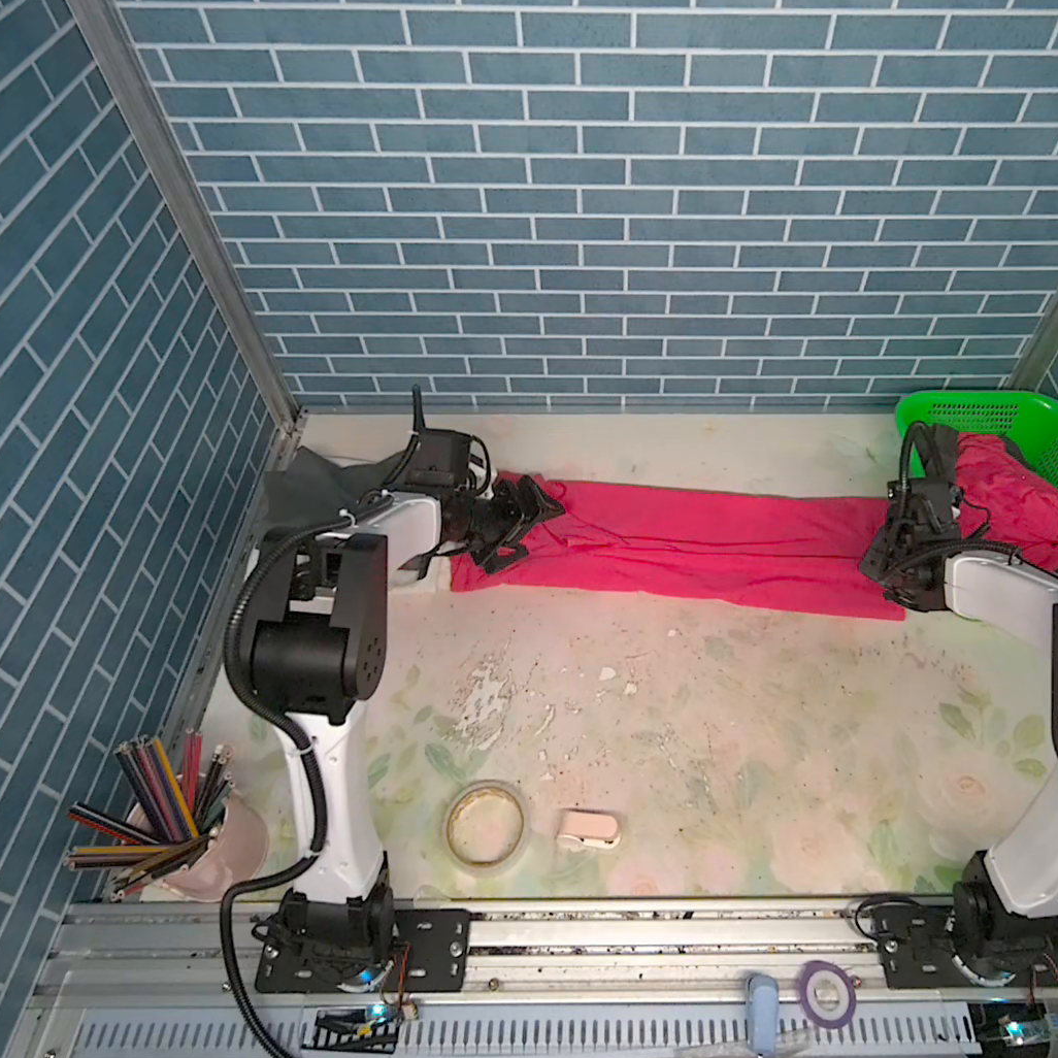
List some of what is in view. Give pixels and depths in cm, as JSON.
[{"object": "pink eraser block", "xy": [579, 823], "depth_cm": 80.7}, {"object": "tape roll", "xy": [486, 823], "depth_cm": 83.5}]
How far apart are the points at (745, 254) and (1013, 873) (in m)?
0.782
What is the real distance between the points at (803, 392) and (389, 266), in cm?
66.9
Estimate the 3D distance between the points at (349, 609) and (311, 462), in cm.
57.6
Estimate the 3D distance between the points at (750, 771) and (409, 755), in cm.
39.4
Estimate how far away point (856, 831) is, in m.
0.833
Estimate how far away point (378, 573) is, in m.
0.587
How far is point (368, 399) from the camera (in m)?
1.266
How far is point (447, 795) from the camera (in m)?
0.848
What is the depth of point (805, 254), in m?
1.048
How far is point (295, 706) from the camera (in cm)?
58.6
